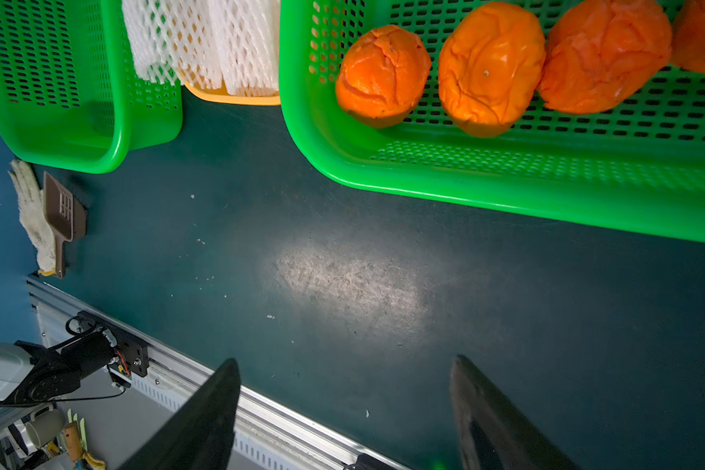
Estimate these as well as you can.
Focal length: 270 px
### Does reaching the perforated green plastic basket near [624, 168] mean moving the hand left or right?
right

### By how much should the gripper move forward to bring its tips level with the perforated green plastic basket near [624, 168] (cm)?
around 11.1cm

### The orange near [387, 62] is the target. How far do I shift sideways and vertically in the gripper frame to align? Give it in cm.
right by 3.2cm; up by 9.9cm

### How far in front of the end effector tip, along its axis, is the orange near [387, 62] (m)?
around 0.152m

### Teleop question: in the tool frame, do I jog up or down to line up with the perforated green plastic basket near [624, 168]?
up

